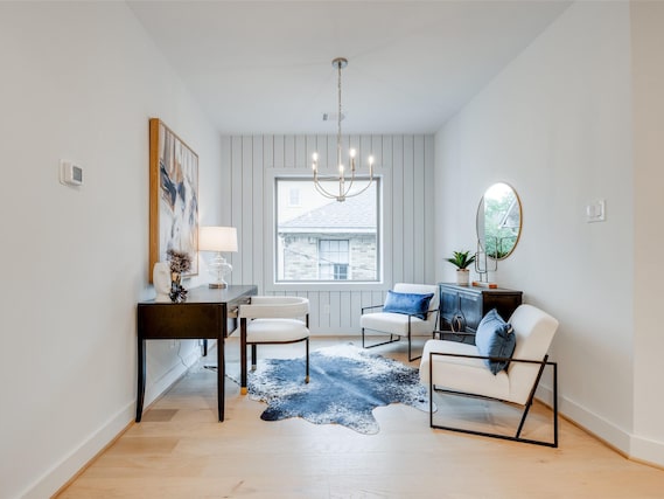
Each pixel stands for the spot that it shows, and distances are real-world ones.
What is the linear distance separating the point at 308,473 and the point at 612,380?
176 centimetres

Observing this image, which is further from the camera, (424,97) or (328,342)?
(328,342)

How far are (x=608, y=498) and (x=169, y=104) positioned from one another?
3.76 meters

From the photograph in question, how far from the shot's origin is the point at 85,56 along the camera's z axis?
6.55ft

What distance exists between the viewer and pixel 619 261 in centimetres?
213

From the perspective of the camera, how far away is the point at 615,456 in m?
2.10

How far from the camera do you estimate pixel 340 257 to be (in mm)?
5309

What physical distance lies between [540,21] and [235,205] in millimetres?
3734

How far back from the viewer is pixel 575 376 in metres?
2.51

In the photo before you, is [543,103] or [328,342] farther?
[328,342]

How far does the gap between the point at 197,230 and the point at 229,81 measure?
1439mm

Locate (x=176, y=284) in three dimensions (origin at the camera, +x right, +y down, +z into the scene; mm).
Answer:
(-1077, 243, 2678)

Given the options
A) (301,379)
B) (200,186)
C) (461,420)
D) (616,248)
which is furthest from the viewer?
(200,186)

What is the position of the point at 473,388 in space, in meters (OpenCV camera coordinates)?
(0.87, 0.85, 2.38)

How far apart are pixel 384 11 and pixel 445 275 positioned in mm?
3076

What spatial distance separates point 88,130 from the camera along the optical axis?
6.63 feet

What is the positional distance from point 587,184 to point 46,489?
10.7 ft

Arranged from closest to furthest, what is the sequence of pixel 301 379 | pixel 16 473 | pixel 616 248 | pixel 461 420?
1. pixel 16 473
2. pixel 616 248
3. pixel 461 420
4. pixel 301 379

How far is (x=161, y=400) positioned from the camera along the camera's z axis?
9.59ft

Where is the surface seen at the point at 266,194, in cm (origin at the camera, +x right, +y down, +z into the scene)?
(-86, -72, 505)

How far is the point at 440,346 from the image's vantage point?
9.32ft

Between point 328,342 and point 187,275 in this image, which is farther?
point 328,342

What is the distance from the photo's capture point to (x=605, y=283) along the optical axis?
224cm
